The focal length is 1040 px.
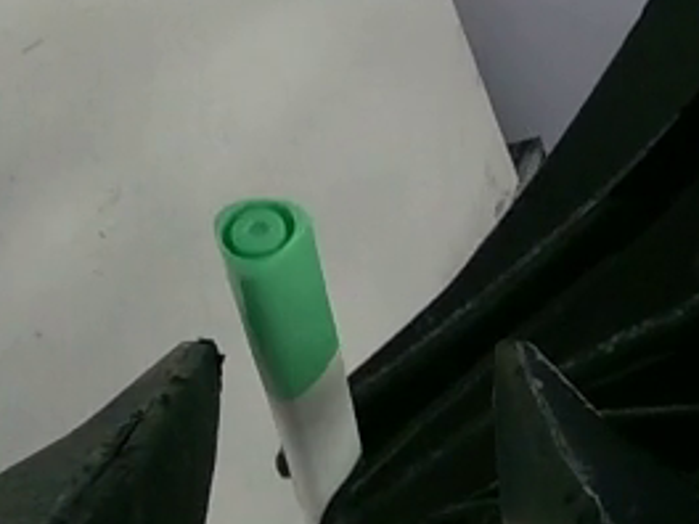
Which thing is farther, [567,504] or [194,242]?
[194,242]

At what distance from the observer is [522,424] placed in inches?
4.84

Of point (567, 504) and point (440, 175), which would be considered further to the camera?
point (440, 175)

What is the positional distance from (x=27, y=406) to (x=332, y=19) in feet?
0.95

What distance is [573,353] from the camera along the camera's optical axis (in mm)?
172

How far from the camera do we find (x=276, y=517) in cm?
42.3

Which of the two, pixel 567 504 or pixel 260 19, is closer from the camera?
pixel 567 504

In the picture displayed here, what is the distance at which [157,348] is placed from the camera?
375 millimetres

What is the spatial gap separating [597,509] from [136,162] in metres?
0.31

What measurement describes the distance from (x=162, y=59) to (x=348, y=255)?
149mm

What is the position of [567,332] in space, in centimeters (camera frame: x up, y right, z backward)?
(-1.2, 3.7, -17.3)

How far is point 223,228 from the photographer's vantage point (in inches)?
5.17

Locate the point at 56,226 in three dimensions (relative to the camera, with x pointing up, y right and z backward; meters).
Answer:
(0.012, -0.094, -0.341)

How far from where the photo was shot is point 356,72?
553 millimetres

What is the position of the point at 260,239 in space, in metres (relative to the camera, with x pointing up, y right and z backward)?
(0.003, -0.011, -0.129)

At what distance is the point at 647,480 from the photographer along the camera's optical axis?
9.4cm

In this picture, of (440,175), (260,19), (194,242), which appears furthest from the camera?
(440,175)

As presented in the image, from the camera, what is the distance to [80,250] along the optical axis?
348mm

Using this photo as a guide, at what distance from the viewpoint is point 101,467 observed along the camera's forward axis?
100mm

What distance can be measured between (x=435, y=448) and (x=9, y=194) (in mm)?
196

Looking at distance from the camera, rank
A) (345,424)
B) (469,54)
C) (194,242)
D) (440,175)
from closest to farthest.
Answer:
(345,424), (194,242), (440,175), (469,54)

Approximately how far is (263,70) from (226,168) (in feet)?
0.21

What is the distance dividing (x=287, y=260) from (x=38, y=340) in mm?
217
